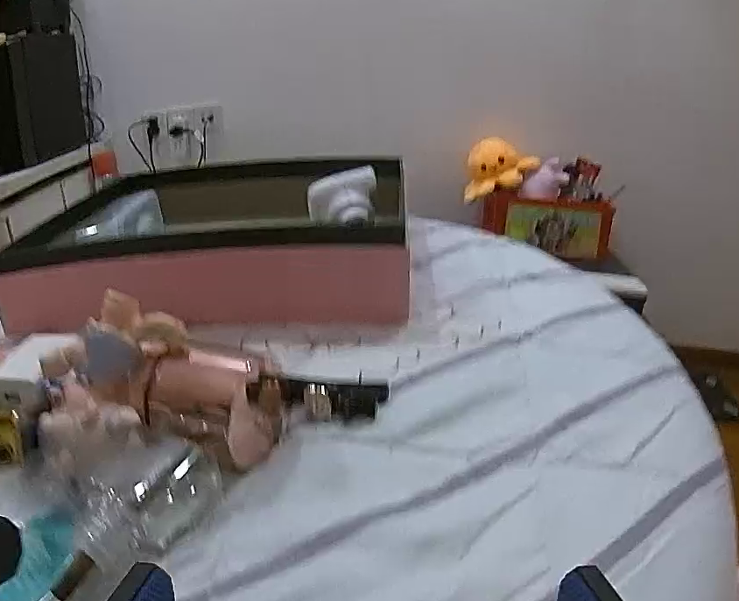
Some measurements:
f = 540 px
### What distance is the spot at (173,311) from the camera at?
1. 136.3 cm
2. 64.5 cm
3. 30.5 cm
3

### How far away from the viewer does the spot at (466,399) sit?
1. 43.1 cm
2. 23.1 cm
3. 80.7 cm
2

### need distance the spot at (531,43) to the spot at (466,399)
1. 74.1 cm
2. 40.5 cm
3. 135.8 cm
3

